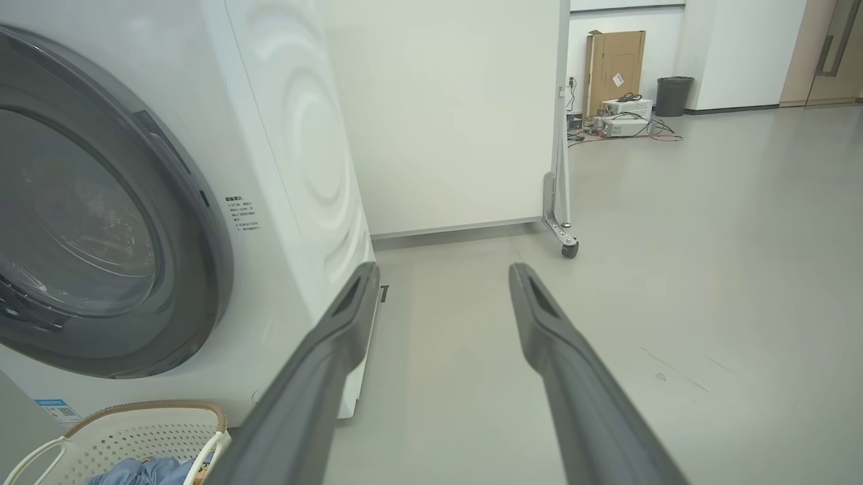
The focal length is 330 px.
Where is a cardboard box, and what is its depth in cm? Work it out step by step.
Location: (615, 49)
Opposite edges: (585, 71), (640, 74)
Apparent size = sqrt((640 - 585)^2 + (74 - 71)^2) = 55 px
Real size: about 43.1 cm
Distance = focal length * real size / apparent size = 330 * 43.1 / 55 = 258.6 cm
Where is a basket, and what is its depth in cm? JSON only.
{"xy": [157, 428], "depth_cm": 54.6}
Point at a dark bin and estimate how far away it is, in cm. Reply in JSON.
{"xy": [672, 93], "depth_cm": 237.8}
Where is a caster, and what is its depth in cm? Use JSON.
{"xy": [570, 250], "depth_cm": 99.6}
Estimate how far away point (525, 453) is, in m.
0.536
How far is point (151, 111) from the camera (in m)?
0.335
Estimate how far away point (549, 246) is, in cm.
108.6
